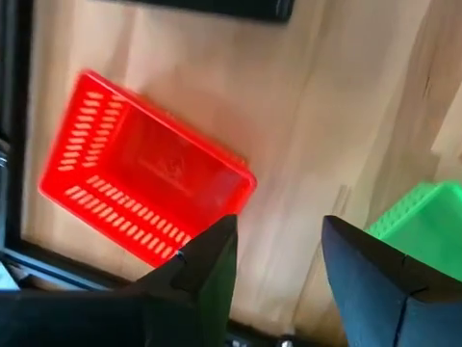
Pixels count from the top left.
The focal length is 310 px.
Where would you grab the green basket near <438, 226>, its left or right side, to pull it in toward the middle of the image?
A. left
B. right
=> A
To look directly at the green basket near <438, 226>, should a person sharing the camera's viewpoint turn left or right?
A. right
B. left
=> A
